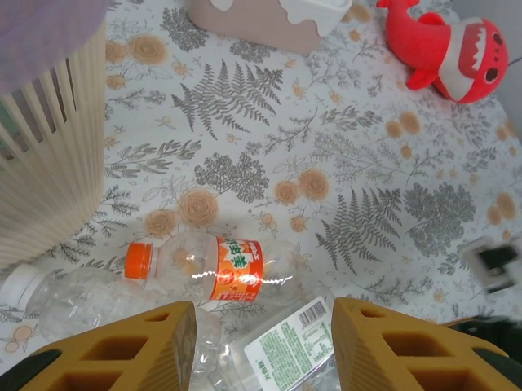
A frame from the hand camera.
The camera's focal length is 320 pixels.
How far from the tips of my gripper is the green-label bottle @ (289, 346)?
roughly 22.7 cm
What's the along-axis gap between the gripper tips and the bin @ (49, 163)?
roughly 6.6 cm
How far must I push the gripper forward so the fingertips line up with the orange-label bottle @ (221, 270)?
roughly 14.7 cm
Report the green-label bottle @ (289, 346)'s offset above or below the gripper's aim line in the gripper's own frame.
down: 17.9 cm
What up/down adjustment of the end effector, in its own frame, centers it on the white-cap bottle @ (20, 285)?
down: 8.6 cm
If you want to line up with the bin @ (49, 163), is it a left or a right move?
left
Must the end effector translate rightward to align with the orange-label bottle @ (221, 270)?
no
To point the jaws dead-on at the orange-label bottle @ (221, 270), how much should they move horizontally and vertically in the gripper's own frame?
left: 3.4 cm, down: 10.0 cm
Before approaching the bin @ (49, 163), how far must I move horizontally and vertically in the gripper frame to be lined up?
left: 9.7 cm, up: 2.3 cm
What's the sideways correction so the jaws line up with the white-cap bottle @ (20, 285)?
left: 17.5 cm
